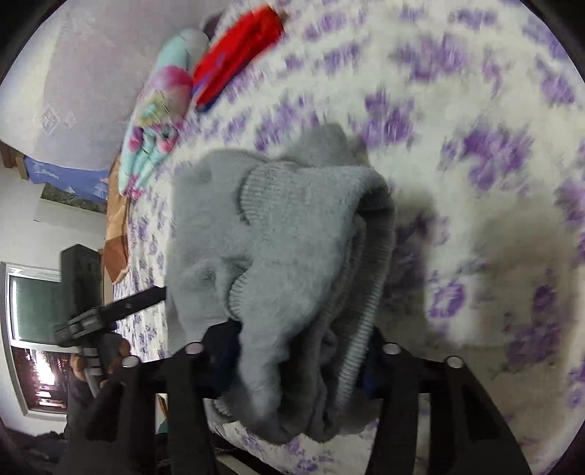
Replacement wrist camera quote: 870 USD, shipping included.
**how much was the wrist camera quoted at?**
It was quoted at 870 USD.

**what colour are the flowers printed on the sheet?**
The flowers are purple.

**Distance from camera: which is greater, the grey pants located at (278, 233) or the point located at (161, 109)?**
the point located at (161, 109)

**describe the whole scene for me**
A crumpled grey piece of fabric, probably a garment, lies on a bed-like surface covered with a floral sheet. More fabric items are near the top left, and black gripper fingers show at the bottom edge. Another black gripper is visible at the left.

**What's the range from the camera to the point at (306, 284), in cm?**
7.7 centimetres

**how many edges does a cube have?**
A cube has 12 edges.

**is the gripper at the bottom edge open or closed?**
It's open, with its two fingers apart.

